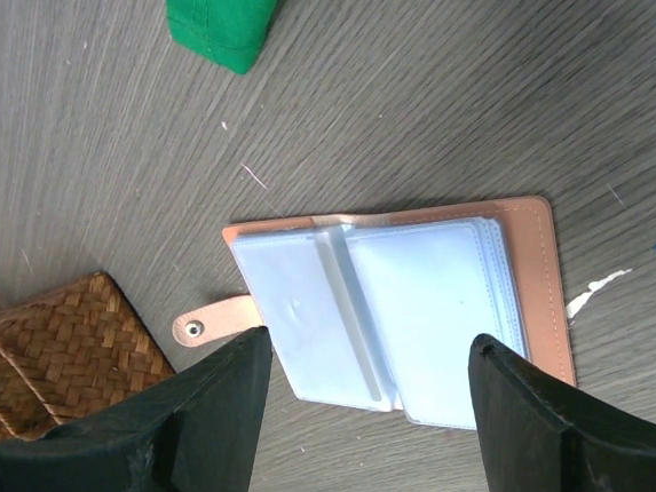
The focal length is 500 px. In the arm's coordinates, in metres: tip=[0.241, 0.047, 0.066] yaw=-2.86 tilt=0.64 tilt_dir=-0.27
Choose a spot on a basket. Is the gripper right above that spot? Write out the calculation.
Basket: pixel (61, 355)
Going straight down, the gripper lands at: (435, 274)
Error right in the image ≈ -0.236 m
Error up in the image ≈ -0.113 m
Image right, in the arm's axes = (cos(yaw), sin(yaw)) = (cos(-2.86), sin(-2.86)) = (-0.961, -0.278)
Image up, in the arm's axes = (-sin(yaw), cos(yaw)) = (0.278, -0.961)
Move = error right × image right + error up × image up = -0.236 × (-0.961, -0.278) + (-0.113) × (0.278, -0.961) = (0.195, 0.174) m
Target = tip + move = (0.241, 0.047) + (0.195, 0.174) = (0.436, 0.221) m
Distance to move = √(0.195² + 0.174²) = 0.261 m
Lined up (within 0.02 m)? 0.261 ≥ 0.02, so no
